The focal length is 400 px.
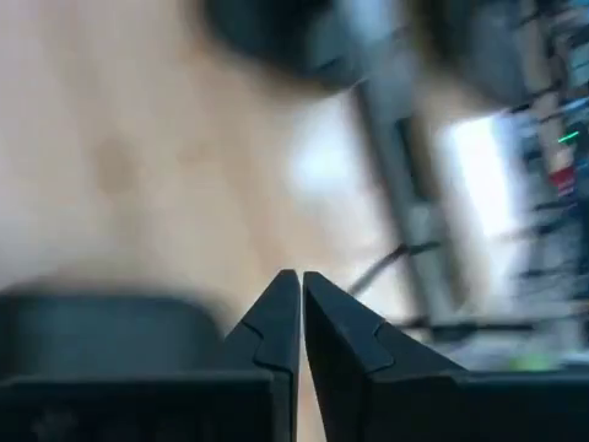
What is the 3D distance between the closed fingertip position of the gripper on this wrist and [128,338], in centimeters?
16.2

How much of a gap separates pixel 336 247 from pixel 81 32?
0.942 feet

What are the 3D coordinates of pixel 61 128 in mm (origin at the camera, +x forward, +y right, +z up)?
(217, -131, 52)

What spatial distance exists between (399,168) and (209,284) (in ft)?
1.108

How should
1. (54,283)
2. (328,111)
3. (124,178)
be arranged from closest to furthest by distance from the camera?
1. (54,283)
2. (124,178)
3. (328,111)

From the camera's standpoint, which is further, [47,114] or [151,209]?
[151,209]

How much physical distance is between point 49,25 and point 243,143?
15.6 centimetres

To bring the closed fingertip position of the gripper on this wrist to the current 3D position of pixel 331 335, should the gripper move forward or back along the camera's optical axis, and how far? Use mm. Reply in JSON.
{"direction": "back", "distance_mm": 32}

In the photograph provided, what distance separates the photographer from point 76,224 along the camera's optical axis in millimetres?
214

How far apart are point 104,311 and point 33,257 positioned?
4.7 centimetres

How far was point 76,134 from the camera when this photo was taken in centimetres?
22.3

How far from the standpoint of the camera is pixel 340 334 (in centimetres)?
7.3

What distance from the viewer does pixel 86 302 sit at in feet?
0.692

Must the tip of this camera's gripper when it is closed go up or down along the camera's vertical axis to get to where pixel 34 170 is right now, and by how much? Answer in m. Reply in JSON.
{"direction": "up", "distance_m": 0.045}

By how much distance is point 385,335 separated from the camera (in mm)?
71

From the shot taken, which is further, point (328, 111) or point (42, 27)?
point (328, 111)

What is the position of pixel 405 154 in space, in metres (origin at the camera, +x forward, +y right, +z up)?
(0.538, 0.146, 0.089)

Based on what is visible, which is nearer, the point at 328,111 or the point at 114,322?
the point at 114,322

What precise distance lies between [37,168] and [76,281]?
63 mm

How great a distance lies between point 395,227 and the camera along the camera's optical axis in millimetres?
527

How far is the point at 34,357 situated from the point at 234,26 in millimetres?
267

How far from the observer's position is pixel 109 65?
247 mm

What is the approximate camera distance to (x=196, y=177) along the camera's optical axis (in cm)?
28.8

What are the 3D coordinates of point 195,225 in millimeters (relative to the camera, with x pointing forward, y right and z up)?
(279, -70, -3)

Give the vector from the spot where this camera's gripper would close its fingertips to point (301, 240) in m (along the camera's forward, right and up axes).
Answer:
(0.261, 0.001, 0.001)

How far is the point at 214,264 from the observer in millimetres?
286

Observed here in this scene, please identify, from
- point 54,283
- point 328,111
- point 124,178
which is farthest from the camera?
point 328,111
